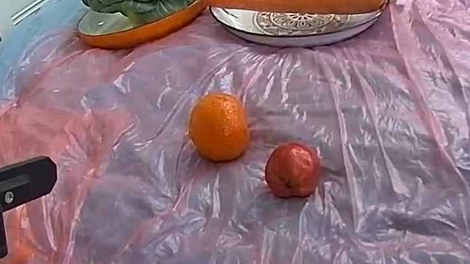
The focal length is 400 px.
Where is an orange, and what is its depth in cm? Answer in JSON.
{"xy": [218, 129], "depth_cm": 25.8}
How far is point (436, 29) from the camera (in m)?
0.339
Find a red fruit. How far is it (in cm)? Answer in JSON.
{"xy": [291, 173], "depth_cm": 22.8}
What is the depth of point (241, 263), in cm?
21.4
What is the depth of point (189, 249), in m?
0.221
